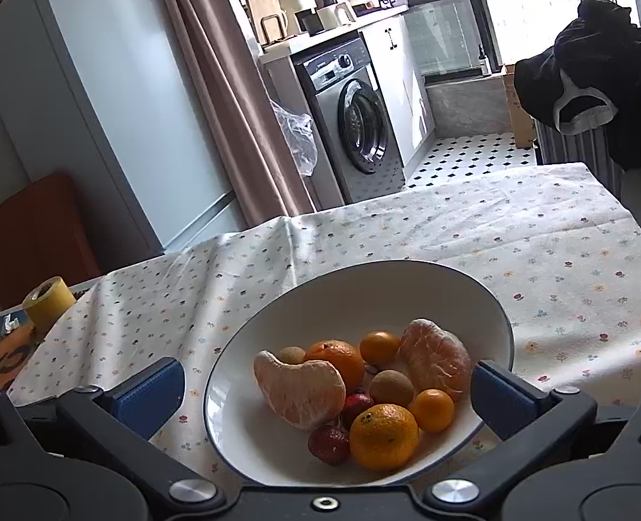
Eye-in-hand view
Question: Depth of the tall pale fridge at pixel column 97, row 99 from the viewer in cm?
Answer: 94

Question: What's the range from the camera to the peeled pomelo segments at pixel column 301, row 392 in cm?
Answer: 27

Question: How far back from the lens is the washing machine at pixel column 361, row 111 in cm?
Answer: 194

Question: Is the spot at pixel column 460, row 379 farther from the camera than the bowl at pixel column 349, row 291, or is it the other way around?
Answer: bowl at pixel column 349, row 291

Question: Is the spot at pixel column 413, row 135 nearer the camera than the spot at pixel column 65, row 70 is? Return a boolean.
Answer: False

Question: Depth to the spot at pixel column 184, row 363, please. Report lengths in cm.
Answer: 39

